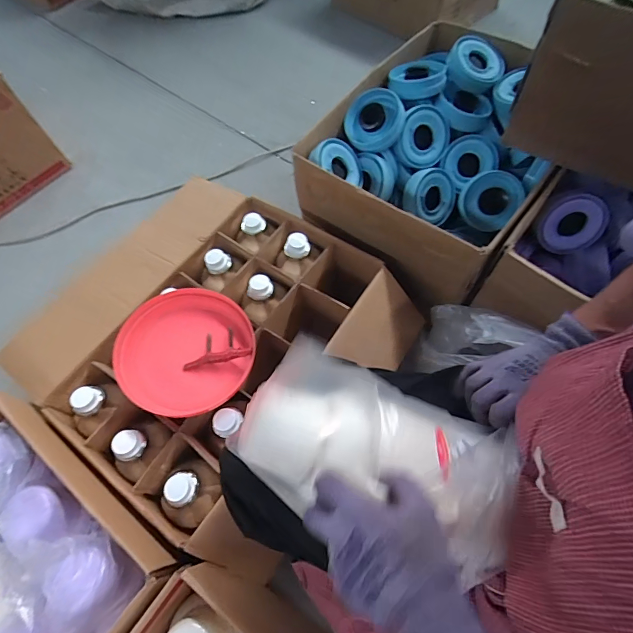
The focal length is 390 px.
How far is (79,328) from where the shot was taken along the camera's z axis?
75.1cm

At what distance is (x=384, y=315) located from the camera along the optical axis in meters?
0.769

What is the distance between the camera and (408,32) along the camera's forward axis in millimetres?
1726

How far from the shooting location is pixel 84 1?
1724 millimetres

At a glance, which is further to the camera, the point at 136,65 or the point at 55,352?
the point at 136,65

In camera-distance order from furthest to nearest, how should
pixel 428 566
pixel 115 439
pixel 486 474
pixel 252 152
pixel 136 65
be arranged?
pixel 136 65 > pixel 252 152 > pixel 115 439 > pixel 486 474 > pixel 428 566

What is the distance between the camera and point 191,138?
1414 mm

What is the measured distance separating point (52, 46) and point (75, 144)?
794 millimetres

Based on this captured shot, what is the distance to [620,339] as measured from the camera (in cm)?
29.4

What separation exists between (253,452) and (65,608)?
1.290ft

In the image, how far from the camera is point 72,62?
1.654 metres

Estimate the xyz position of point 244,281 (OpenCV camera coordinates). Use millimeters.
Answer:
(-153, -75, 817)

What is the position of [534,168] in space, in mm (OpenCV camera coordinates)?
(492, -333, 874)

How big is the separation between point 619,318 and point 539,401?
170 millimetres

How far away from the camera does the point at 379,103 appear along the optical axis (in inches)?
34.59

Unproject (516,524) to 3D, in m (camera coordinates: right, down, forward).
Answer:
(0.192, 0.199, 0.371)

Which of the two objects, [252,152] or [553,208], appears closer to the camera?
[553,208]

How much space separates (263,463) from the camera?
358 millimetres

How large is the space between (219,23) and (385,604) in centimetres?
204.9

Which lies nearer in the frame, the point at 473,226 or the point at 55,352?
the point at 55,352

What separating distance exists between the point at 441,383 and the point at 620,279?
230 mm

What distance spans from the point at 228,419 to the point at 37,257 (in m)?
0.987

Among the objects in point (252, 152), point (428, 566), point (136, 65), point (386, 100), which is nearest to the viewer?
point (428, 566)
